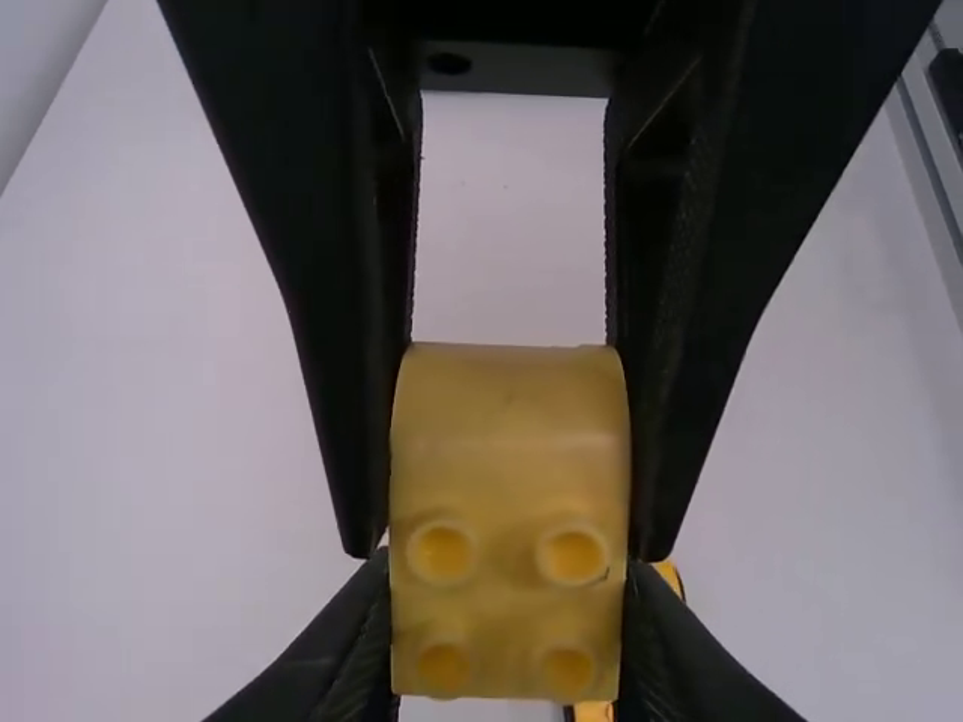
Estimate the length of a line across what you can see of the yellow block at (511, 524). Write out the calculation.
Real span: about 3.2 cm
Edges: (390, 522), (628, 526)
Span in pixels = sqrt((628 - 390)^2 + (526 - 522)^2) = 238 px
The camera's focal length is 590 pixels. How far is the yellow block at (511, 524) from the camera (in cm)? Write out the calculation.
Depth = focal length * real span / span in pixels = 590 * 3.2 / 238 = 7.9 cm
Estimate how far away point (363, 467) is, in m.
0.07
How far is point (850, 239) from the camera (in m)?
0.39
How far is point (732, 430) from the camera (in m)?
0.34
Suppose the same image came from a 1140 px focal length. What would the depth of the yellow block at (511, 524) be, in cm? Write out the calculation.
Depth = focal length * real span / span in pixels = 1140 * 3.2 / 238 = 15.3 cm
